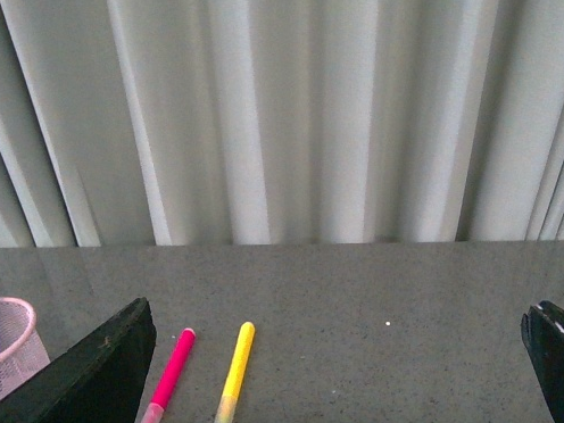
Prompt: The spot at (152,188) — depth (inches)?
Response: 24.6

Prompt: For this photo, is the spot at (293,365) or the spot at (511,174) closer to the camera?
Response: spot at (293,365)

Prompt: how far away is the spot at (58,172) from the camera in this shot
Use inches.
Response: 23.9

